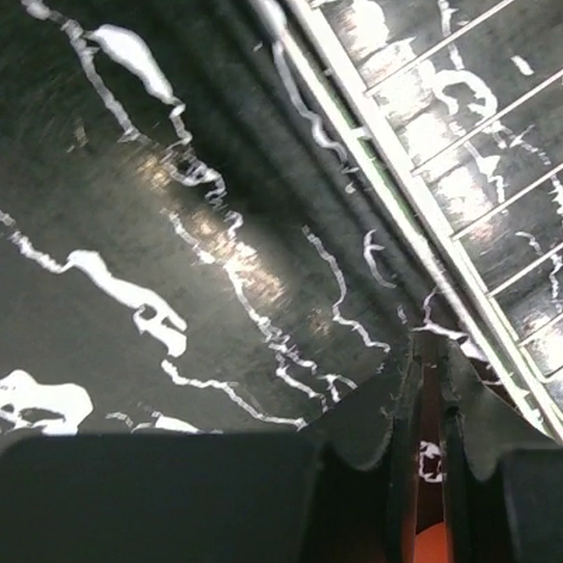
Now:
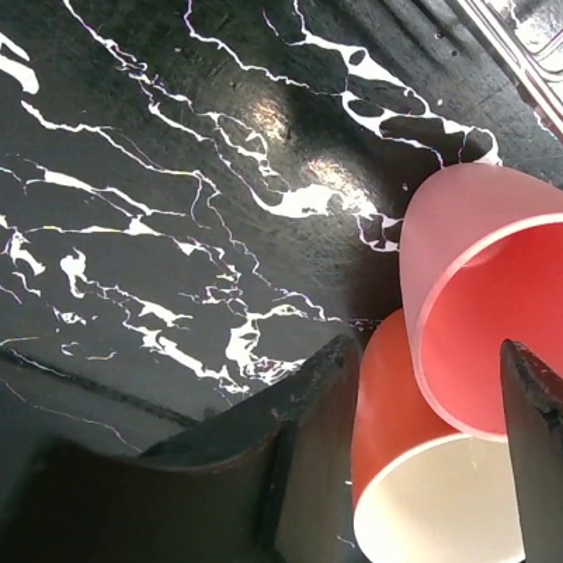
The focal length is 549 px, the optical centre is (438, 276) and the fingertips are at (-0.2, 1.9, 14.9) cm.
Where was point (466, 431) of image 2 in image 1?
out of view
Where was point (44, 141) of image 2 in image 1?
[169, 393]
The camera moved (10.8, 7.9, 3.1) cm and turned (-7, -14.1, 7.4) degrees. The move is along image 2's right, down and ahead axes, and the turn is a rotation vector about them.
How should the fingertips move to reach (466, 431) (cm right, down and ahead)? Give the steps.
In image 1: out of view, so can't triangulate
Depth by eye: about 17.1 cm
Right of the camera = (x - centre x) * depth / focal length = (466 - 438) * 17.1 / 549 = 0.9 cm
Down from the camera = (y - centre y) * depth / focal length = (431 - 276) * 17.1 / 549 = 4.8 cm
Offset = (right, down, depth) - fingertips = (0.9, 4.8, 17.1) - (-0.2, 1.9, 14.9) = (1.1, 2.9, 2.2) cm
Is that point where the fingertips would close? no
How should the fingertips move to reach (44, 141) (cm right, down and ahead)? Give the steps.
In image 1: (169, 393)
Lens distortion: small
With the camera's turn undone = (169, 393) rotated by (7, 14.1, -7.4) degrees = (336, 340)
Disparity in x = 336 - 44 = 292 px
Pixels from centre = 336 - 438 = -102 px
Depth = (focal length * move right - pixels from centre * move ahead) / disparity = (549 * 10.8 - (-102) * 3.1) / 292 = (5929.2 - (-316.2)) / 292 = 6245.4 / 292 = 21.4 cm
Right of the camera: about -15.6 cm
Down from the camera: about -5.3 cm
Offset = (right, down, depth) - fingertips = (-15.6, -5.3, 21.4) - (-0.2, 1.9, 14.9) = (-15.4, -7.2, 6.5) cm
Is that point where the fingertips would close? no
